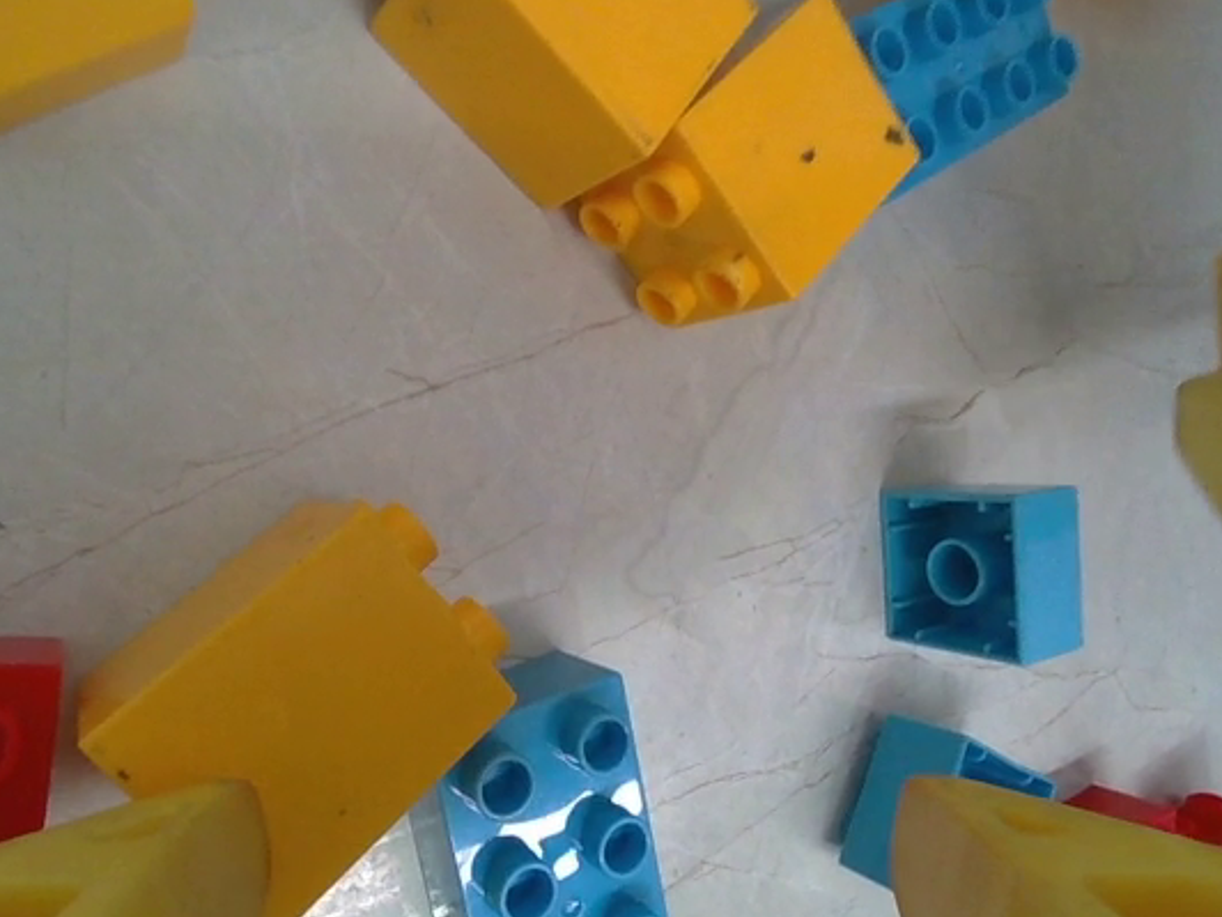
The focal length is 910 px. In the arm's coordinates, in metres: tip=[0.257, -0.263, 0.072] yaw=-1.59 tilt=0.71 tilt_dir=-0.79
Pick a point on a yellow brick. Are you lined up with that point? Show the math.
Yellow brick: at (297, 692)
Going straight down, the gripper lands at: (458, 762)
Error right in the picture: about -0.023 m
Error up in the picture: about 0.013 m
Picture right, in the arm's axes = (cos(yaw), sin(yaw)) = (cos(-1.59), sin(-1.59)) = (-0.019, -1.000)
Picture up, in the arm's axes = (-sin(yaw), cos(yaw)) = (1.000, -0.019)
Move = error right * picture right + error up * picture up = -0.023 * (-0.019, -1.000) + 0.013 * (1.000, -0.019) = (0.013, 0.023) m
Target = tip + move = (0.257, -0.263) + (0.013, 0.023) = (0.270, -0.240) m
Distance to move = sqrt(0.013^2 + 0.023^2) = 0.026 m
Lined up (within 0.02 m)? 0.026 >= 0.02, so no
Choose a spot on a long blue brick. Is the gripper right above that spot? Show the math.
Long blue brick: at (561, 851)
Going straight down, the gripper lands at: (458, 762)
Error right in the picture: about 0.018 m
Error up in the picture: about -0.016 m
Picture right, in the arm's axes = (cos(yaw), sin(yaw)) = (cos(-1.59), sin(-1.59)) = (-0.019, -1.000)
Picture up, in the arm's axes = (-sin(yaw), cos(yaw)) = (1.000, -0.019)
Move = error right * picture right + error up * picture up = 0.018 * (-0.019, -1.000) + (-0.016) * (1.000, -0.019) = (-0.016, -0.018) m
Target = tip + move = (0.257, -0.263) + (-0.016, -0.018) = (0.241, -0.281) m
Distance to move = sqrt((-0.016)^2 + (-0.018)^2) = 0.024 m
Lined up (within 0.02 m)? 0.024 >= 0.02, so no
